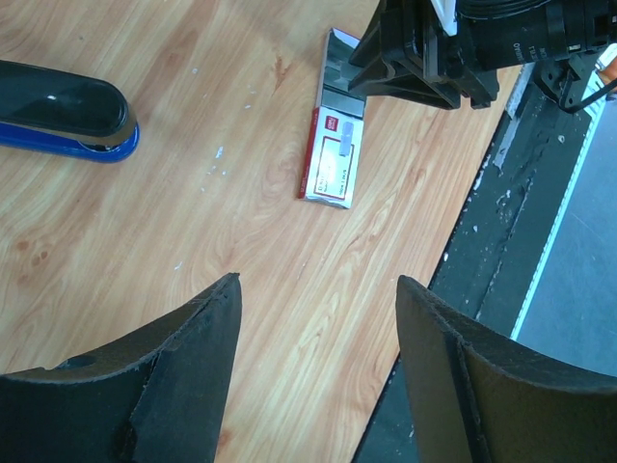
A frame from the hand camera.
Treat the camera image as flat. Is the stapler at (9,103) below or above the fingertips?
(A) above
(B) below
A
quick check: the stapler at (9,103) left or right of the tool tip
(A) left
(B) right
A
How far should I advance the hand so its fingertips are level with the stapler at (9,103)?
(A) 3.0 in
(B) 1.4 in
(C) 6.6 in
A
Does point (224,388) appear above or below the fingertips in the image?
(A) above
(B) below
B
